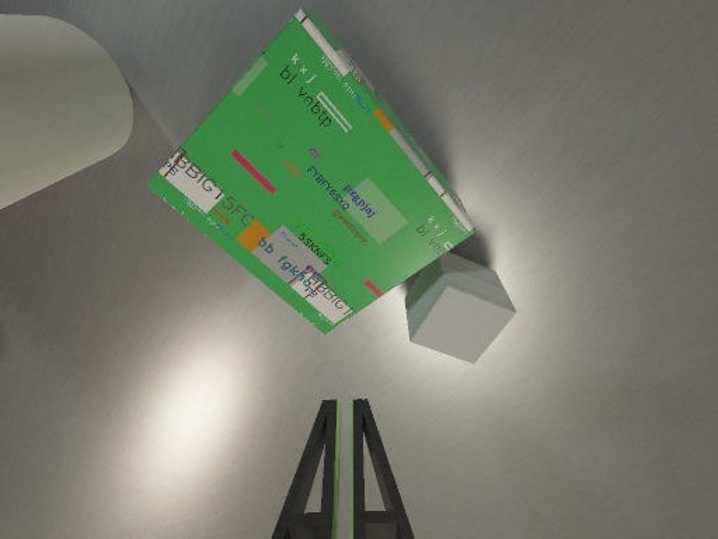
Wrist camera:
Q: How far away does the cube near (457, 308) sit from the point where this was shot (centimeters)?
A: 20.4 centimeters.
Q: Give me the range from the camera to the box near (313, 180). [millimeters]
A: 164 millimeters.
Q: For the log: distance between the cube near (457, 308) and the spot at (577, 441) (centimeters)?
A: 22.2 centimeters.
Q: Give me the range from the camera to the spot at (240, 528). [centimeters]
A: 42.3 centimeters.
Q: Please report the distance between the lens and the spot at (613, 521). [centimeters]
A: 39.7 centimeters.
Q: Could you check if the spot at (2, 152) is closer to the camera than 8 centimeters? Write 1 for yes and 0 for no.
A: 0
